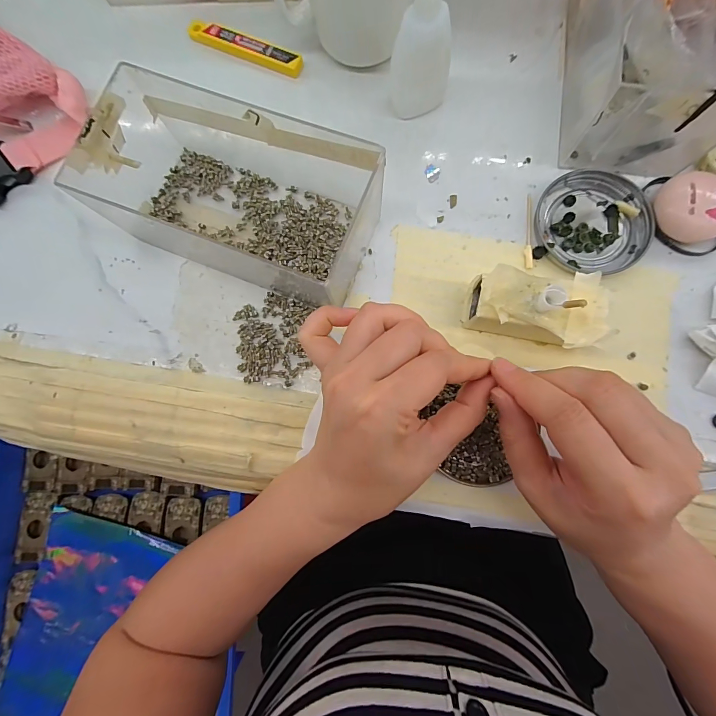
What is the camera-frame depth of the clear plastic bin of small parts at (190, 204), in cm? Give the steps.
Edge pixels: (86, 132), (372, 236)
True size across the line of sight ≈ 20.9 cm
Size in the image = √((372 − 86)² + (236 − 132)²) = 304 px
Focal length ≈ 350 px
Distance = focal length × true size ÷ size in the image = 350 × 20.9 ÷ 304 = 24.1 cm
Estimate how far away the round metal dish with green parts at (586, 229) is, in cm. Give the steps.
Edge pixels: (533, 222), (655, 222)
True size across the line of sight ≈ 8.9 cm
Size in the image = 655 − 533 = 122 px
Distance = focal length × true size ÷ size in the image = 350 × 8.9 ÷ 122 = 25.5 cm
